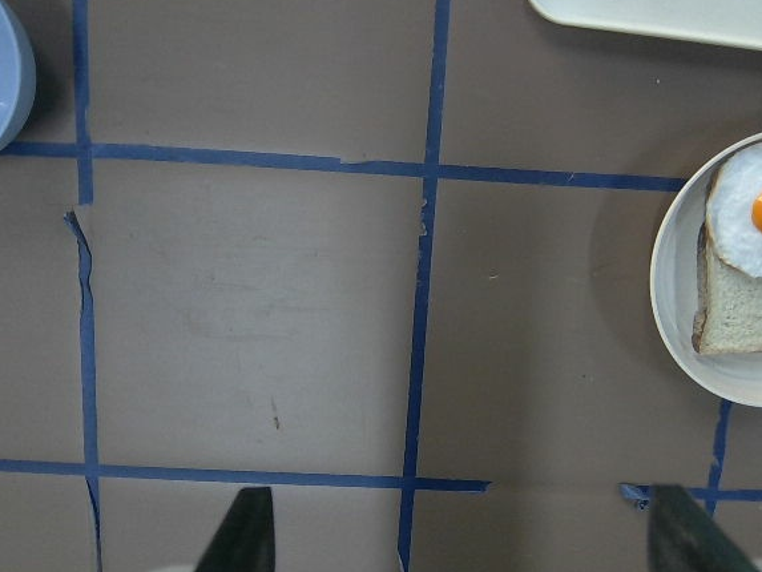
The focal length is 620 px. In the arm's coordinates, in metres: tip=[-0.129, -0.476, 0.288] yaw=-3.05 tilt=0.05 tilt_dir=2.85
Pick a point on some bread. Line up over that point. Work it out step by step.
Bread: pixel (748, 314)
Spot straight below the gripper: (410, 306)
Gap right in the picture ≈ 0.241 m
Gap up in the picture ≈ -0.009 m
Picture right, in the arm's axes = (cos(yaw), sin(yaw)) = (cos(-3.05), sin(-3.05)) = (-0.996, -0.091)
Picture up, in the arm's axes = (-sin(yaw), cos(yaw)) = (0.091, -0.996)
Move = gap right × picture right + gap up × picture up = 0.241 × (-0.996, -0.091) + (-0.009) × (0.091, -0.996) = (-0.241, -0.013) m
Target = tip + move = (-0.129, -0.476) + (-0.241, -0.013) = (-0.370, -0.489) m
Distance to move = √((-0.241)² + (-0.013)²) = 0.241 m
Lined up before the move (within 0.02 m)? 0.241 ≥ 0.02, so no
